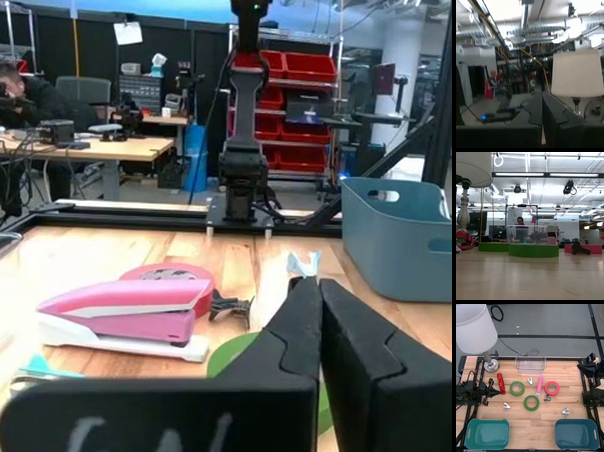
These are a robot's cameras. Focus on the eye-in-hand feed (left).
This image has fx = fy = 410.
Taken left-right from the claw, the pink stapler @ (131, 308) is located 16 centimeters to the left.
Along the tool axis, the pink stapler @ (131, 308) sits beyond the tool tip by 24 centimeters.
